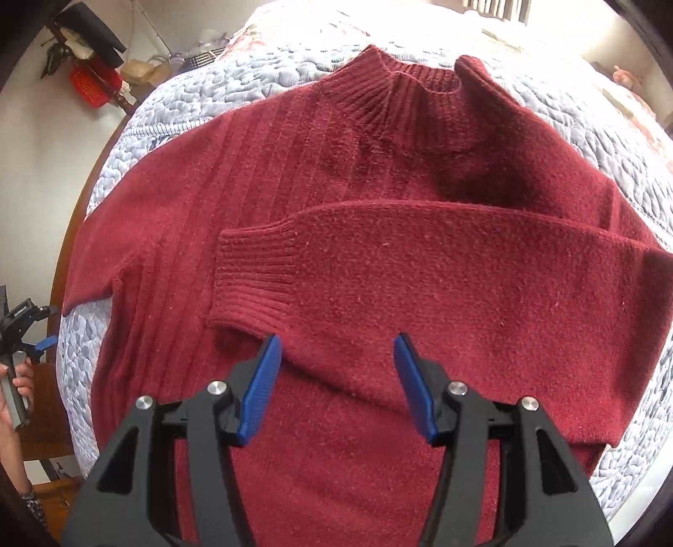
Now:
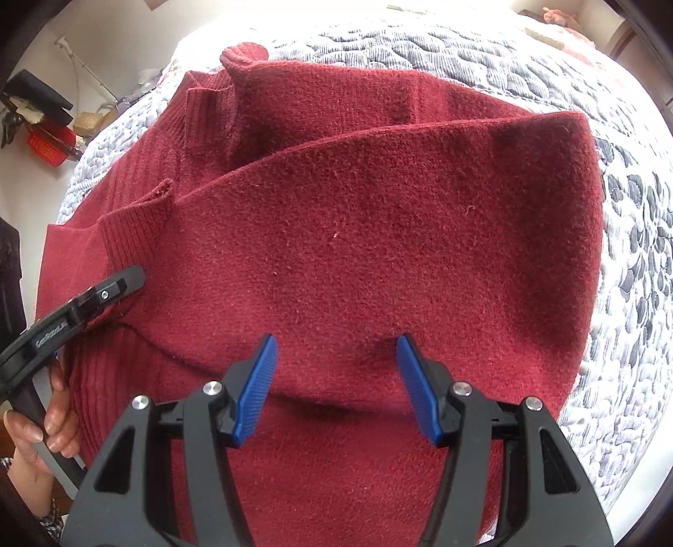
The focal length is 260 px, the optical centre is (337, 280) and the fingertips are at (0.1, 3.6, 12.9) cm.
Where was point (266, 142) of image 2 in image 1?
[515, 193]
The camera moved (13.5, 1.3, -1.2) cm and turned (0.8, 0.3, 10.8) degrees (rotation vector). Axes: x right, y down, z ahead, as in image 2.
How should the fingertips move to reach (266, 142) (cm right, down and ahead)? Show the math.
In image 1: (515, 193)
Lens distortion: too large to triangulate
Estimated depth ≈ 13.3 cm
Right of the camera ≈ -4.2 cm
Down from the camera ≈ -8.1 cm
Offset = (right, down, depth) - fingertips = (-4.2, -8.1, 13.3) - (0.1, 3.6, 12.9) = (-4.3, -11.7, 0.4) cm
Between the fingers? no
